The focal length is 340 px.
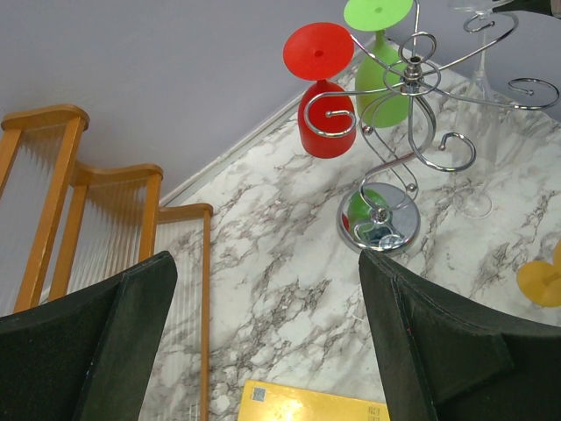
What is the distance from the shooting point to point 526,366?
0.166 feet

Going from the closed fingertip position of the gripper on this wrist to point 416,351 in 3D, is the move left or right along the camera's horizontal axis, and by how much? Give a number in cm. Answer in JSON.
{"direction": "right", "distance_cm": 4.2}

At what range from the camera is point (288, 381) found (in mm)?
523

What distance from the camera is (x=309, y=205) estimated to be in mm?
664

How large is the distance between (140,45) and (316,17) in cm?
38.2

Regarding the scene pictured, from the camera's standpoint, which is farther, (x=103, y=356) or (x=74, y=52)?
(x=74, y=52)

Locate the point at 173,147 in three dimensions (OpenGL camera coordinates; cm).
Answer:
(-21.2, 13.0, -66.1)

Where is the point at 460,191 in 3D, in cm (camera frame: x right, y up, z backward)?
(33.0, 4.4, -63.7)

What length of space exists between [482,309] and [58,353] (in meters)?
0.097

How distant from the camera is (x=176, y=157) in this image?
26.79 inches

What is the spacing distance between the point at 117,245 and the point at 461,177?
67.2 cm

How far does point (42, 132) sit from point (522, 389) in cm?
54.5

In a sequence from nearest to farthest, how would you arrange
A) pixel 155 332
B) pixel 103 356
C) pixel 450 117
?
pixel 103 356 → pixel 155 332 → pixel 450 117

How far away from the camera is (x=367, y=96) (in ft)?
1.504

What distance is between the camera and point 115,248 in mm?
656

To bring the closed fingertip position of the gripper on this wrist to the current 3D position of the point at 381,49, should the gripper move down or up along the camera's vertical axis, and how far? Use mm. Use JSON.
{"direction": "up", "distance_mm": 225}

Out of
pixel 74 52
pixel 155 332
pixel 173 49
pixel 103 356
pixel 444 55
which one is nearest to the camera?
pixel 103 356

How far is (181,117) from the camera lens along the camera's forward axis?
2.063ft

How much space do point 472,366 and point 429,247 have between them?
57.5 cm

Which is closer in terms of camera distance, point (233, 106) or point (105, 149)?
point (105, 149)

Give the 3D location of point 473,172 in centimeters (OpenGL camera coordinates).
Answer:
(36.4, 8.2, -65.3)

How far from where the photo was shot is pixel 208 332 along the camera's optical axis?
1.832ft

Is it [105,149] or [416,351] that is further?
[105,149]

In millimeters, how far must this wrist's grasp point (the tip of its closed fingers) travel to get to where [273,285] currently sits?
461

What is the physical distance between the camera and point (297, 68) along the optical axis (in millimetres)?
358

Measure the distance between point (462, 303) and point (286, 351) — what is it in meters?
0.499

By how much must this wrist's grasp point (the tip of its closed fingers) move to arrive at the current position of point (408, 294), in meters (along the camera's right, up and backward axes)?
(0.042, -0.003, 0.055)
